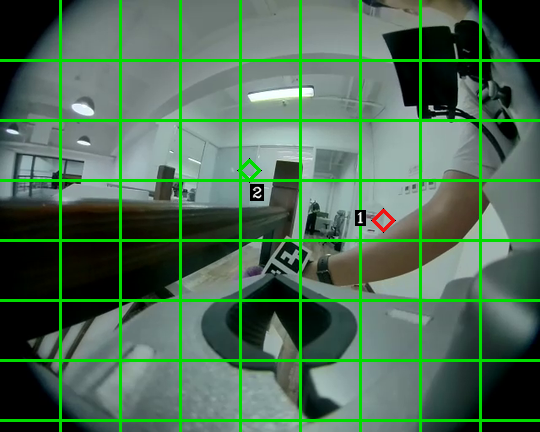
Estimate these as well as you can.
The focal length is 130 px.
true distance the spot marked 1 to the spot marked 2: 275 centimetres.
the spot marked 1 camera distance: 153 centimetres.
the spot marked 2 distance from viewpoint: 282 centimetres.
